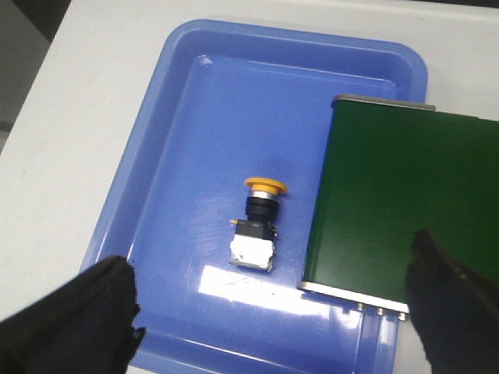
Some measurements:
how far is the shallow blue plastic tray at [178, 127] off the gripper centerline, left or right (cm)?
8.8 centimetres left
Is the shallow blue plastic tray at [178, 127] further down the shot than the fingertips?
no
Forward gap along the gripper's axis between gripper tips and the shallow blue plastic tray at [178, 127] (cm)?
roughly 31.6 centimetres
